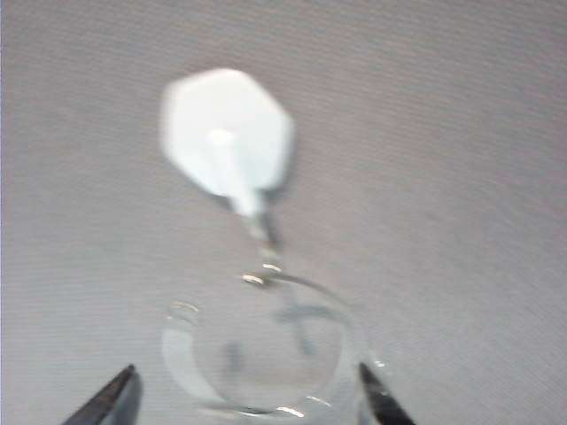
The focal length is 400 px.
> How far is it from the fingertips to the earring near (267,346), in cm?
3.4 centimetres
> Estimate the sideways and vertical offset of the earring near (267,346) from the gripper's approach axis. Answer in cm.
right 0.2 centimetres, down 2.3 centimetres
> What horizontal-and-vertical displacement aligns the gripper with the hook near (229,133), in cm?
left 0.7 centimetres, up 4.6 centimetres
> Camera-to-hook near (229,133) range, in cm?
10.0 centimetres
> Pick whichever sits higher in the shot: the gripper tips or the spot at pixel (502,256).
the spot at pixel (502,256)
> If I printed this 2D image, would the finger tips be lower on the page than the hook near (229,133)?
yes
